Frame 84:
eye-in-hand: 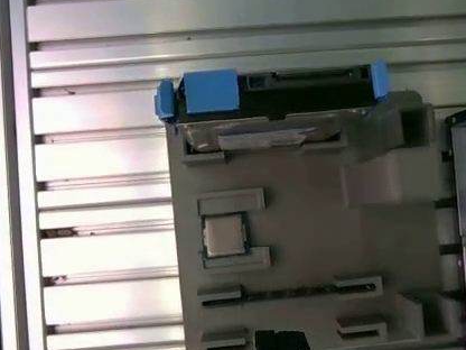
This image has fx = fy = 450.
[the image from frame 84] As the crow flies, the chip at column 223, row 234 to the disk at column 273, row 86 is 6 inches.
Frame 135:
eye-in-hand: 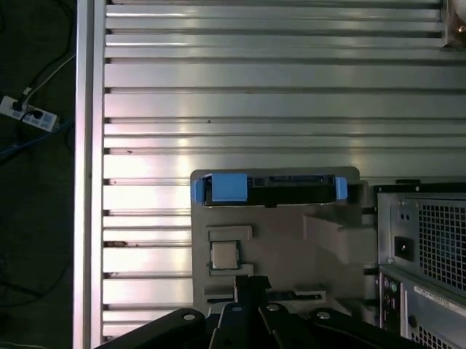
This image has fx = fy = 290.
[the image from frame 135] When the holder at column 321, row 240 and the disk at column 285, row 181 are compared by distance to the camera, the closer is the disk.
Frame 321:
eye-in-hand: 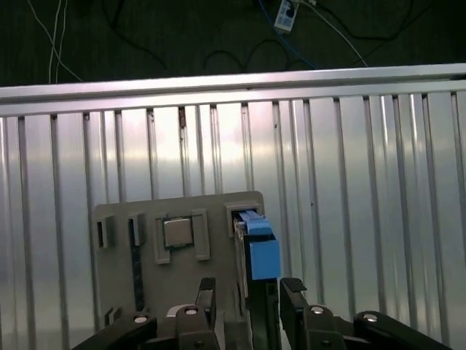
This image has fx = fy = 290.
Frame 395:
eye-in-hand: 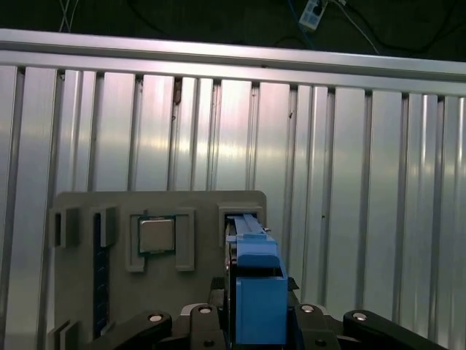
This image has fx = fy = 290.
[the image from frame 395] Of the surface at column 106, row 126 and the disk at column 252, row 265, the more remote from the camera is the surface at column 106, row 126.
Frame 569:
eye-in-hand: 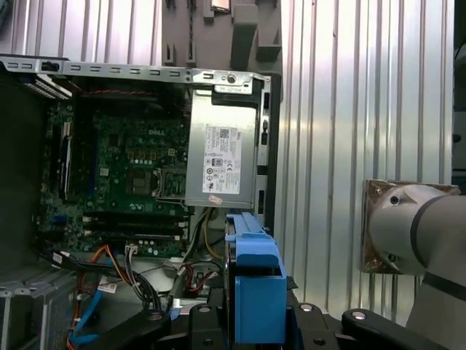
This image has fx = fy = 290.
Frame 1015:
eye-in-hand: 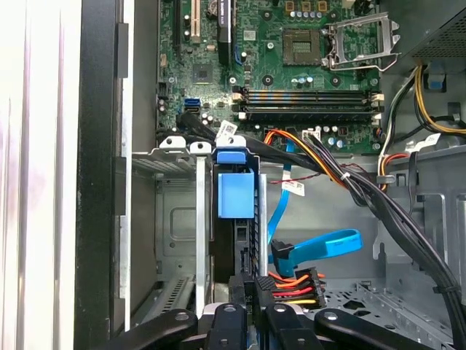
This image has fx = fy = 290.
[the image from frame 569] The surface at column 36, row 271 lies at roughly 16 inches from the camera.
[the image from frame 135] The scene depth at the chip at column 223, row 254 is 14 inches.
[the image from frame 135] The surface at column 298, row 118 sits 15 inches from the camera.
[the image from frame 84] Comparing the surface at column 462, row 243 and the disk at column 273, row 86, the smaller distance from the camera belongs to the disk at column 273, row 86.
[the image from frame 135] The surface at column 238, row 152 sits 15 inches from the camera.
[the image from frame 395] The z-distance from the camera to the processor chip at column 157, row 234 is 11 inches.
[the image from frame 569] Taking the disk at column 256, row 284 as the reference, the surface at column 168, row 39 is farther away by 15 inches.
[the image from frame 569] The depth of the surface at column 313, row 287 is 19 inches.
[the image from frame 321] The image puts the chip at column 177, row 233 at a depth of 13 inches.
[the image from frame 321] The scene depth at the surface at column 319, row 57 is 49 inches.
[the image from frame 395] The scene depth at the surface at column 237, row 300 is 4 inches.
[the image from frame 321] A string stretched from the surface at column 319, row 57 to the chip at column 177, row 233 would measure 46 inches.
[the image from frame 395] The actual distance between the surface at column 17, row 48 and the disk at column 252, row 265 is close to 13 inches.
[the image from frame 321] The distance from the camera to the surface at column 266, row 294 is 8 inches.
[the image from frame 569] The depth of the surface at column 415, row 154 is 20 inches.
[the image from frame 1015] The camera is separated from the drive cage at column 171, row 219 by 13 inches.
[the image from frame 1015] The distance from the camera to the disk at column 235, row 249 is 7 inches.
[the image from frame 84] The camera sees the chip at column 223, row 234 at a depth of 14 inches.
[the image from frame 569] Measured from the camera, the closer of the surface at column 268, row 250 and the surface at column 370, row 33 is the surface at column 268, row 250.
